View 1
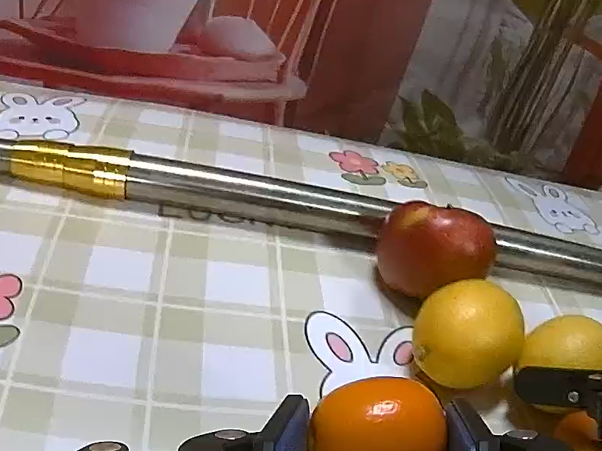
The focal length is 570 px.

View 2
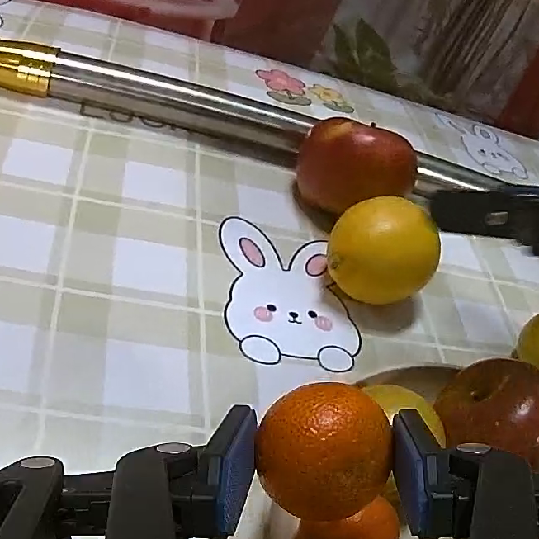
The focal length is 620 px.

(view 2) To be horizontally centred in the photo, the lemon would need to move left.
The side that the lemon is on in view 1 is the right.
